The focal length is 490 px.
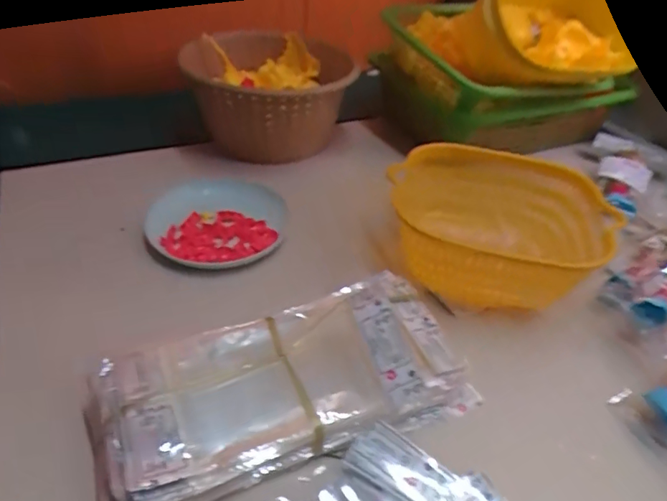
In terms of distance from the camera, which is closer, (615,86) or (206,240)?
(206,240)

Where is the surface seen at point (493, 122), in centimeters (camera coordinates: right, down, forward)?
(20.4, -16.3, 62.4)

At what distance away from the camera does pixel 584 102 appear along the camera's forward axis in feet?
2.151

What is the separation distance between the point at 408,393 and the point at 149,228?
42.6 cm

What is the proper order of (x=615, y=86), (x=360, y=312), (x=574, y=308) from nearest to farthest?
(x=360, y=312) → (x=574, y=308) → (x=615, y=86)

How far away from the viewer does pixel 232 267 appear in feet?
1.527

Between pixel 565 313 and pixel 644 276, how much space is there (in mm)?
77

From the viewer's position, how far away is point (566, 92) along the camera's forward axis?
2.055ft

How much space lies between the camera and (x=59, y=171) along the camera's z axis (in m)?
0.568

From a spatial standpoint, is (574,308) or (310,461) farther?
(574,308)

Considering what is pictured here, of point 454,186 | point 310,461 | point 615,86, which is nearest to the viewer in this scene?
point 310,461

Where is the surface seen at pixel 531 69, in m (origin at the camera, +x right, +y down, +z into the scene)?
(0.235, -0.215, 0.583)

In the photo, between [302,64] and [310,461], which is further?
[302,64]

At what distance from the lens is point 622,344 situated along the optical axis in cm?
44.2

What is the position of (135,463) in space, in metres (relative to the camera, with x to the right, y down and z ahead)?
(-0.118, 0.127, 0.291)

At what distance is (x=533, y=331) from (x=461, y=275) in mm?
103

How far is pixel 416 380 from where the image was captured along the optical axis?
0.340m

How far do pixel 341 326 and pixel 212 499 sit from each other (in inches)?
5.69

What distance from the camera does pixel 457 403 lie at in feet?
1.255

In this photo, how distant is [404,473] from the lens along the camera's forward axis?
0.326 m

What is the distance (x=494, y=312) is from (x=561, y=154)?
0.371m

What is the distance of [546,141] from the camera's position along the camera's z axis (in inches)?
27.53

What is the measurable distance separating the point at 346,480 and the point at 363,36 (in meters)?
0.489
